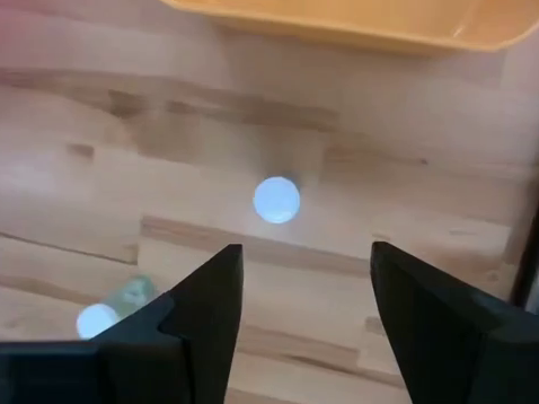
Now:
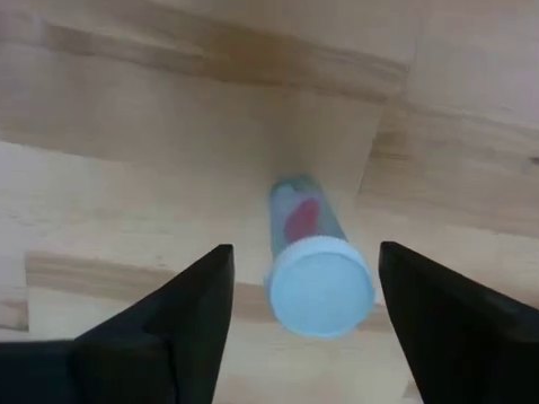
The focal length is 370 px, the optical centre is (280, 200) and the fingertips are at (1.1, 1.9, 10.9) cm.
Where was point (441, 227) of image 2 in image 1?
[375, 202]
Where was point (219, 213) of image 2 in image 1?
[244, 194]
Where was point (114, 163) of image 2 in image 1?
[195, 166]
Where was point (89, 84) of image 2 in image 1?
[186, 127]
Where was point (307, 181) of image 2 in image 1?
[290, 174]
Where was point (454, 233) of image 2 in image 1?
[384, 207]
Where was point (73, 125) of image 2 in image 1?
[177, 147]
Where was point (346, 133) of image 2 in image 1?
[310, 148]
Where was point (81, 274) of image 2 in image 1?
[170, 229]
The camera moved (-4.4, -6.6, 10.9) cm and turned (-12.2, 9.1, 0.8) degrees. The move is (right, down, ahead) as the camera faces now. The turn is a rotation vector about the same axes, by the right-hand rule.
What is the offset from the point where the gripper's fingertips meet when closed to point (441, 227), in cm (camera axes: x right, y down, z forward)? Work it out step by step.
In image 1: (375, 202)
Lens distortion: small
With the camera's turn undone = (375, 202) rotated by (12.2, -9.1, -0.8) degrees = (315, 122)
Shift in x = 315 - 441 = -126 px
Pixels from centre = 315 - 280 = 35 px
Depth = (focal length * move right - pixels from centre * move ahead) / shift = (370 * (-4.4) - 35 * 10.9) / (-126) = (-1628 - 381.5) / (-126) = -2009.5 / (-126) = 15.9 cm
Right of the camera = (x - centre x) * depth / focal length = (441 - 280) * 15.9 / 370 = 6.9 cm
Down from the camera = (y - centre y) * depth / focal length = (227 - 200) * 15.9 / 370 = 1.2 cm
Offset = (right, down, depth) - fingertips = (6.9, 1.2, 15.9) - (1.1, 1.9, 10.9) = (5.8, -0.7, 5.0) cm
Between the fingers? no
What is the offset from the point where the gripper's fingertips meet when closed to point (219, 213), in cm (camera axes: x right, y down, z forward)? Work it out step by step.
In image 1: (244, 194)
Lens distortion: small
With the camera's turn undone = (244, 194) rotated by (12.2, -9.1, -0.8) degrees = (181, 113)
Shift in y = 113 - 213 = -100 px
Pixels from centre = 113 - 200 = -87 px
Depth = (focal length * move down - pixels from centre * move ahead) / shift = (370 * (-6.6) - (-87) * 10.9) / (-100) = (-2442 - (-948.3)) / (-100) = -1493.7 / (-100) = 14.9 cm
Right of the camera = (x - centre x) * depth / focal length = (219 - 280) * 14.9 / 370 = -2.5 cm
Down from the camera = (y - centre y) * depth / focal length = (213 - 200) * 14.9 / 370 = 0.5 cm
Offset = (right, down, depth) - fingertips = (-2.5, 0.5, 14.9) - (1.1, 1.9, 10.9) = (-3.6, -1.4, 4.0) cm
Between the fingers? no
